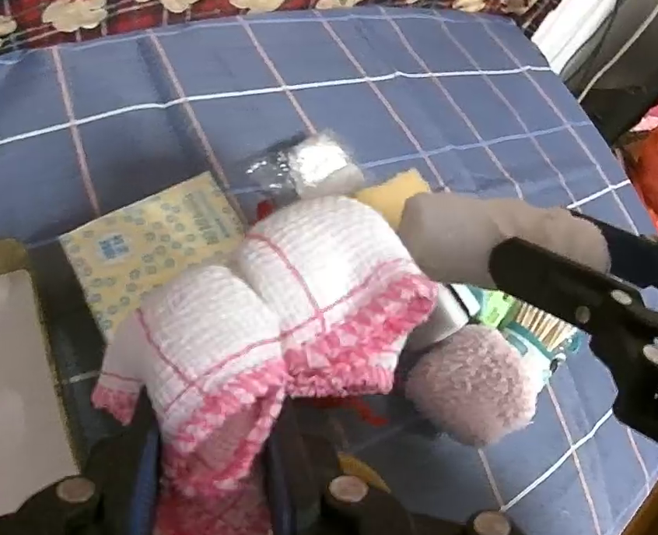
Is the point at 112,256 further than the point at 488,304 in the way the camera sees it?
No

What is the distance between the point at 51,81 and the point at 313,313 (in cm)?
32.9

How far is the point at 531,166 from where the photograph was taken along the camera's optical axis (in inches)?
18.14

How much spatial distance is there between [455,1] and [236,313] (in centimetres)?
61.4

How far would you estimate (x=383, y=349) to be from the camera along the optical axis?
11.6cm

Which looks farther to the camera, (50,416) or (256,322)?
(50,416)

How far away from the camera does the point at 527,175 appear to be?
1.478ft

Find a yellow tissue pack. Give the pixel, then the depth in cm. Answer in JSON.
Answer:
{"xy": [148, 246], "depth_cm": 22.3}

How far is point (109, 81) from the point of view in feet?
1.07

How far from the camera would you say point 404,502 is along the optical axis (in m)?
0.27

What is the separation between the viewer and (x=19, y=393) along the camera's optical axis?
20.6 cm

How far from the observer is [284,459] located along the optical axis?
8.6 cm

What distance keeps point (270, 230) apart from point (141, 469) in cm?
6.5

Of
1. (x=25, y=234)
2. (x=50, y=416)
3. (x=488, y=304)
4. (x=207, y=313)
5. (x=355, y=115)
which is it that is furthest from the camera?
(x=355, y=115)

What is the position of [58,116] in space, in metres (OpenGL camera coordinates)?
(-0.195, 0.116, -0.298)

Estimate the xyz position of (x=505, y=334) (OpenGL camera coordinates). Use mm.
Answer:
(123, -44, -308)

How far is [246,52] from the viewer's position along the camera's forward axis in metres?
0.39

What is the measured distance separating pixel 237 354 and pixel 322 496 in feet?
0.12
